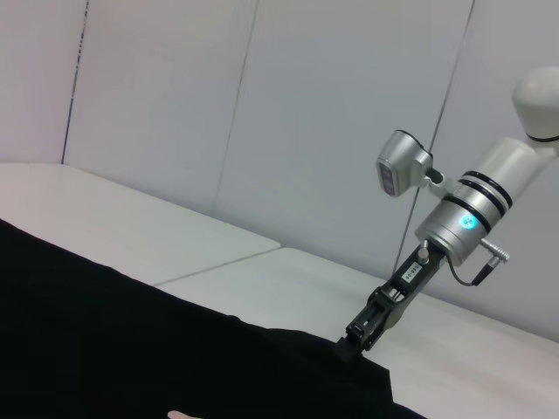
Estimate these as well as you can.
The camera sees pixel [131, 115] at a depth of 105.0 cm.
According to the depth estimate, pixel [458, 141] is 82.9 cm from the camera.
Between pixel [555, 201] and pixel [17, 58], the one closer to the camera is pixel [555, 201].
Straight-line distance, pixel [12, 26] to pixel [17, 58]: 5.5 cm.
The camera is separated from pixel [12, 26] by 95.4 cm.
